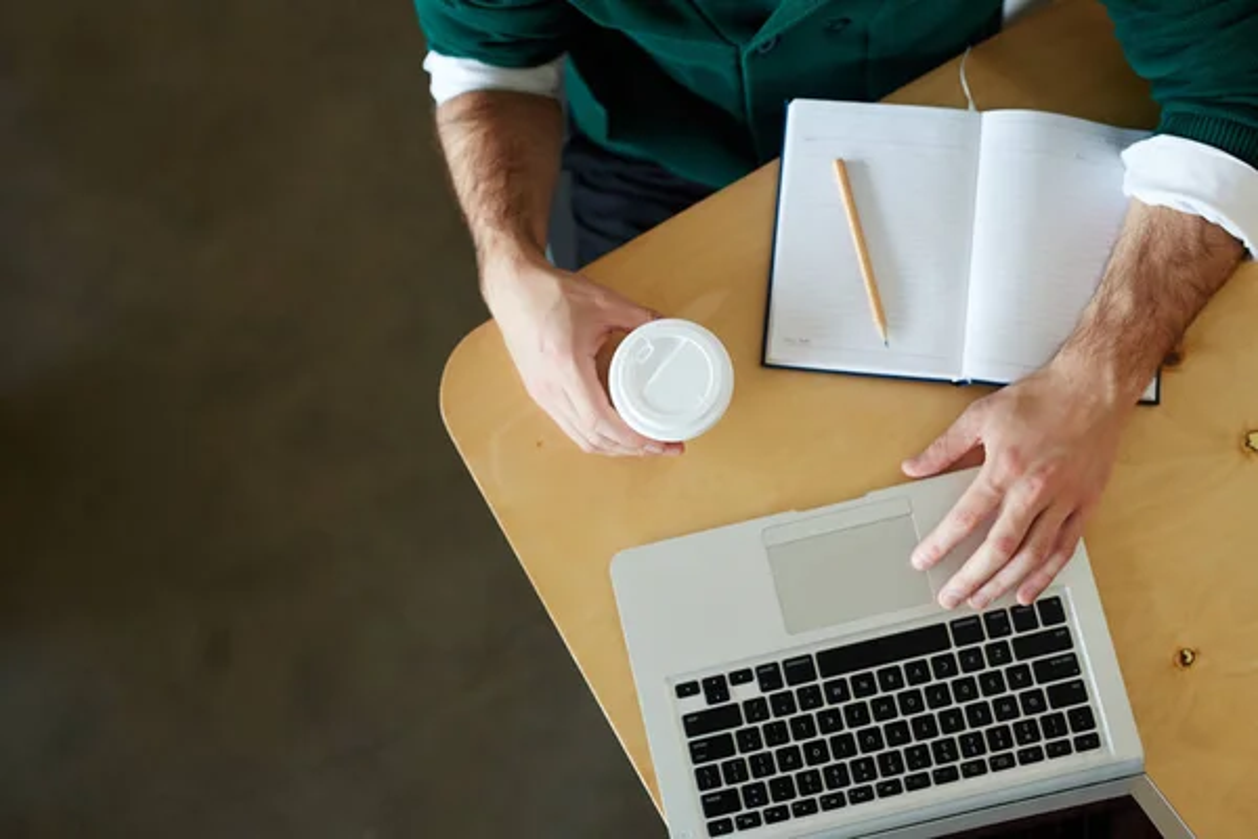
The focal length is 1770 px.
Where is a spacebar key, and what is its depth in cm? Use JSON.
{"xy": [883, 651], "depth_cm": 122.3}
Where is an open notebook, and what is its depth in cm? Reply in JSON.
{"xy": [942, 240], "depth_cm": 128.4}
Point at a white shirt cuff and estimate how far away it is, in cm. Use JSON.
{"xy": [489, 76], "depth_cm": 139.1}
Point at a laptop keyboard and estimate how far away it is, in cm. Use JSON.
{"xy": [885, 716], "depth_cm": 121.7}
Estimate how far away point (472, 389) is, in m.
1.31
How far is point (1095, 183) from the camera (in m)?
1.28
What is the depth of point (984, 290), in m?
1.27
